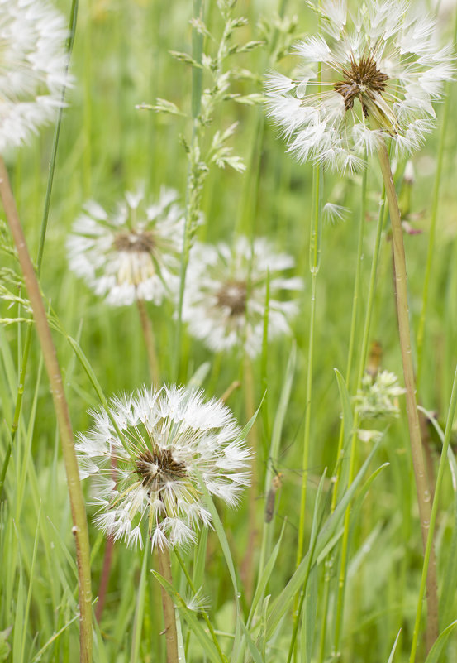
distance camera to point (421,35): 27.7 centimetres
depth of the dandelion stem at pixel (411,400): 26.1 centimetres
the dried seed head center at pixel (361,83) distance to camera: 25.6 centimetres
point (52,54) camera distance: 25.3 centimetres
